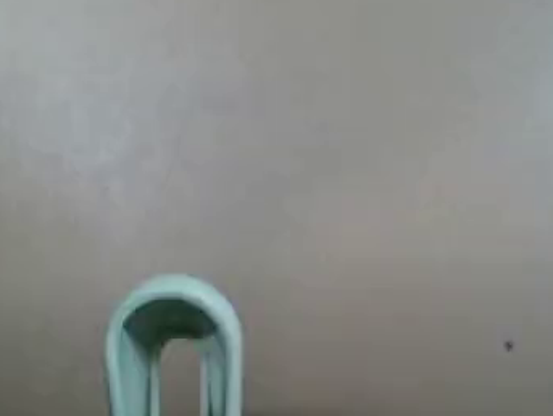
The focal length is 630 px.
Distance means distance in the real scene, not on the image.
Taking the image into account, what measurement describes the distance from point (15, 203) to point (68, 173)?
25mm

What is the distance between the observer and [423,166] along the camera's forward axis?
0.265 m

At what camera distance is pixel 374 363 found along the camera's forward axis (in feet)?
0.809

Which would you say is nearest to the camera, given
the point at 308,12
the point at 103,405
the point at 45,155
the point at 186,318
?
the point at 186,318

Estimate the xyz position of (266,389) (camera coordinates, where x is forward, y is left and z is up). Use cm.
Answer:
(24.1, 0.4, -7.2)

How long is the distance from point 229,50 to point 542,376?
183 mm

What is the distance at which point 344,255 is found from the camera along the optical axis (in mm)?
255

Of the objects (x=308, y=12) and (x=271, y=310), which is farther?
(x=308, y=12)

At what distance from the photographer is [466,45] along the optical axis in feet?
0.911

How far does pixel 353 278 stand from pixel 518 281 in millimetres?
66

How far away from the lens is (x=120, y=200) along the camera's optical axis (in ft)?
0.832

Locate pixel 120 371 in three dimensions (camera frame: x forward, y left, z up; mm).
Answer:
(133, 35, -36)

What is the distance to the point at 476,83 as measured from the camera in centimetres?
27.4

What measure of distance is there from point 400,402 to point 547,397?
5.8 cm

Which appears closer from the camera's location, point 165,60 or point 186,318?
point 186,318

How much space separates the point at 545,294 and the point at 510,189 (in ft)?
0.146

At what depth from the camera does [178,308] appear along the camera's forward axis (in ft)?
0.462

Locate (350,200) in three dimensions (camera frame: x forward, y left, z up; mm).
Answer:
(260, -29, 2)

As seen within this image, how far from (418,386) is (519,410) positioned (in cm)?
4.1

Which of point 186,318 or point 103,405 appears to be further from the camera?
point 103,405

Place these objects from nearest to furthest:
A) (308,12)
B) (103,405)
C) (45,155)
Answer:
1. (103,405)
2. (45,155)
3. (308,12)

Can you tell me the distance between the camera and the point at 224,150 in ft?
0.856

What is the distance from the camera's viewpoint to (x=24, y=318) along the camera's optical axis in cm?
24.0
